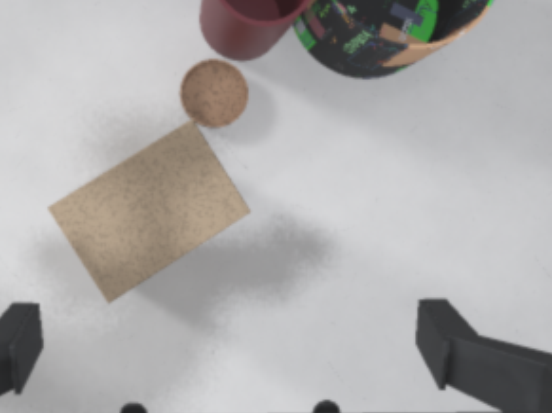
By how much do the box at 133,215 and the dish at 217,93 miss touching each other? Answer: 22 millimeters
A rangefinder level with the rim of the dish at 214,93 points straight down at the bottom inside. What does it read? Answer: 11 millimeters
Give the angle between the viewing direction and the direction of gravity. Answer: 11 deg
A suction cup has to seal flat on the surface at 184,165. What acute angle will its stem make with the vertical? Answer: 0 deg
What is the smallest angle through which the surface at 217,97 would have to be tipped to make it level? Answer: 0 deg
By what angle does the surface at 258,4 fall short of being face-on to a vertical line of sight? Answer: 0 deg
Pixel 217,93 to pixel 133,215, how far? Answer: 182 millimeters
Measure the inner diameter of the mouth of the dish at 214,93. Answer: 48 millimeters
